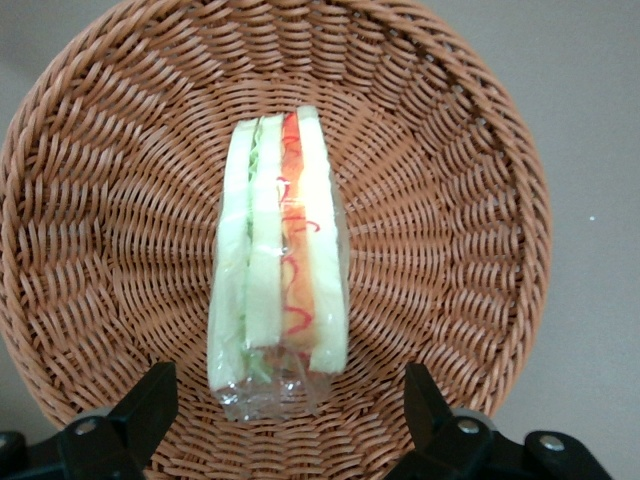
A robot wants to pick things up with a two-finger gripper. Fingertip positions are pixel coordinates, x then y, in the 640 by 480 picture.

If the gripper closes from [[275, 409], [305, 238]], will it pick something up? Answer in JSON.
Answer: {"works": false, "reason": "slips"}

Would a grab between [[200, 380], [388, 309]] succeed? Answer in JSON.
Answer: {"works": true}

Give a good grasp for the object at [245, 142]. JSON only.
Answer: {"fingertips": [[191, 322], [377, 305]]}

